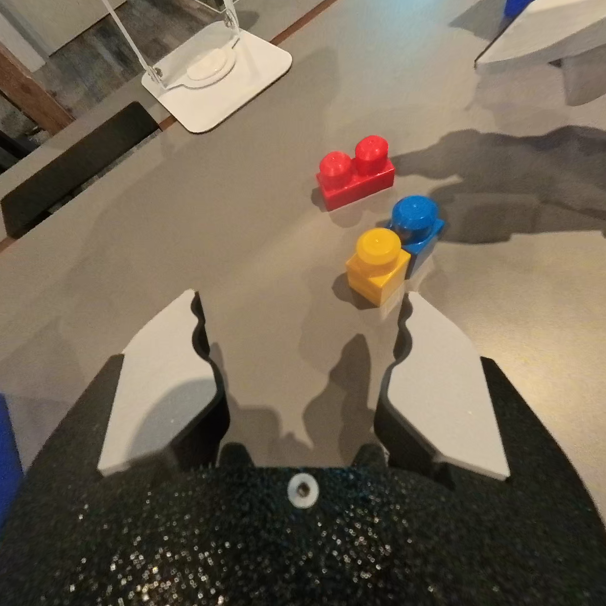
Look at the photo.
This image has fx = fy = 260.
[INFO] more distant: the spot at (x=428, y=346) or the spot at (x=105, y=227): The spot at (x=105, y=227)
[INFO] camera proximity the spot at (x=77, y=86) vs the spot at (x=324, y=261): The spot at (x=324, y=261)
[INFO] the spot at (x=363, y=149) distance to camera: 22cm
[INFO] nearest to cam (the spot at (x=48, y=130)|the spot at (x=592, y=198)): The spot at (x=592, y=198)
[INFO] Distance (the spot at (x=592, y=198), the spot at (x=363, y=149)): 18cm
